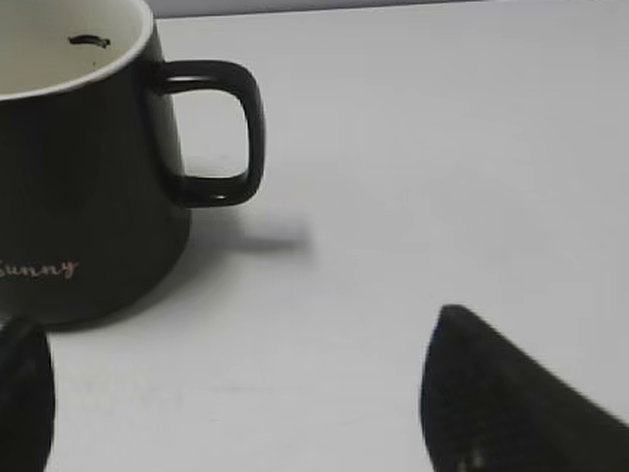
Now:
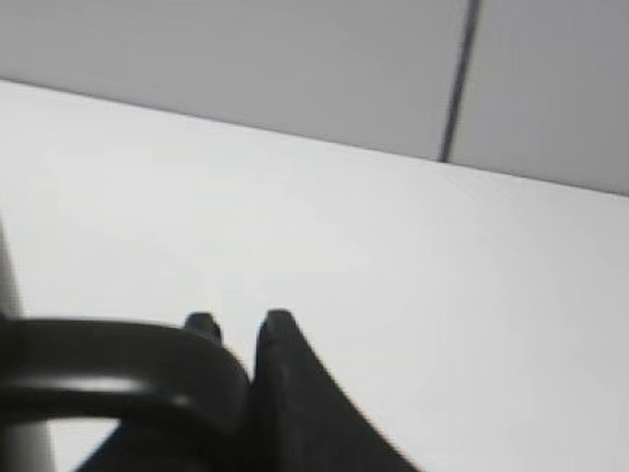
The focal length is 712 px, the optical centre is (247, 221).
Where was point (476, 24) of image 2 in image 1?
out of view
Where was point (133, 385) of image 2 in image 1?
moved
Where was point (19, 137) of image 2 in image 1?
out of view
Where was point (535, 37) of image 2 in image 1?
out of view
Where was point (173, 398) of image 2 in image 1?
on the gripper
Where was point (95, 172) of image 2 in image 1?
out of view
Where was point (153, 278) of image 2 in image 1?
out of view
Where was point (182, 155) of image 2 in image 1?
out of view
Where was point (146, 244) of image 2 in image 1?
out of view
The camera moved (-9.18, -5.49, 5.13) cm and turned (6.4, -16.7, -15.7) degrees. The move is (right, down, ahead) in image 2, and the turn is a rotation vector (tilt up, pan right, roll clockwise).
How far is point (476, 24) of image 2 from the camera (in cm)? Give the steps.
Same point in image 1: out of view, so can't triangulate
Depth by eye ~ 37.5 cm
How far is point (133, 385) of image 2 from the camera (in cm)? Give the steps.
Same point in image 1: it moved, so can't triangulate
Depth by eye ~ 8.0 cm
